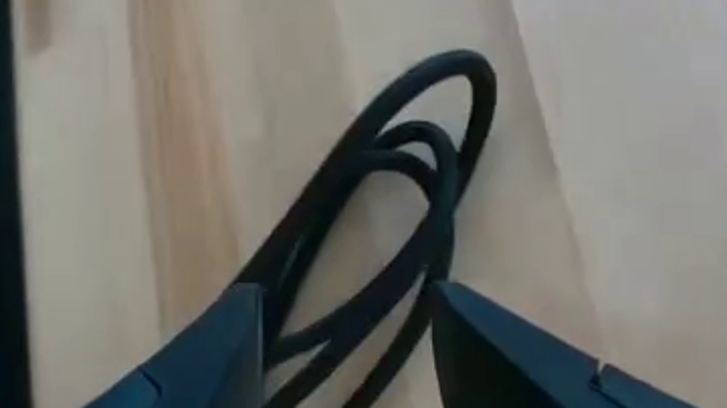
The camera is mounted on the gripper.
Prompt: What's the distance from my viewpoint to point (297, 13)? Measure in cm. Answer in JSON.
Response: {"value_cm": 18.7}

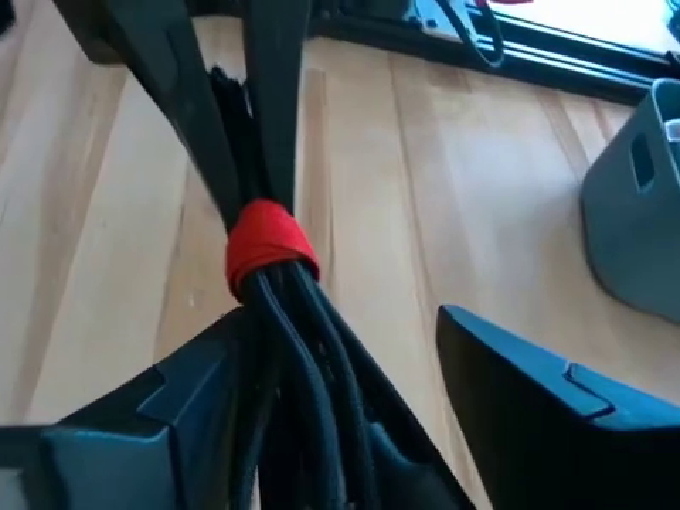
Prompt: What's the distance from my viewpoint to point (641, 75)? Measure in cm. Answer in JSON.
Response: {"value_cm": 43.8}

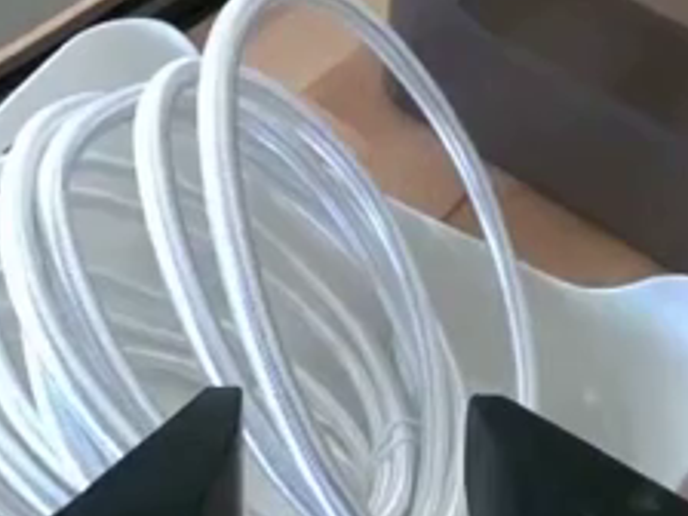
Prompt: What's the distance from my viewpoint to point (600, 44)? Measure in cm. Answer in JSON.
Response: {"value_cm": 42.0}

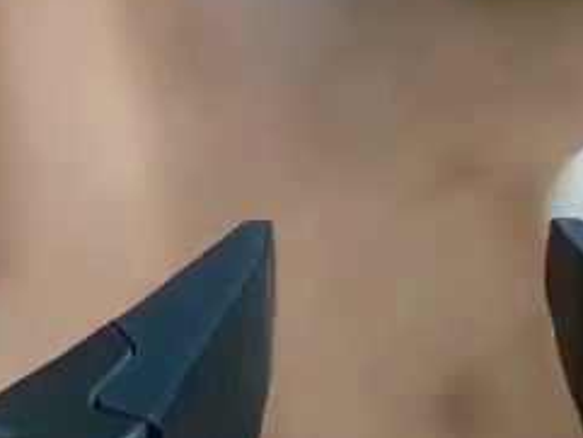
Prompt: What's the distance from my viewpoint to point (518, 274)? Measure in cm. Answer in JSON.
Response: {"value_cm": 25.7}

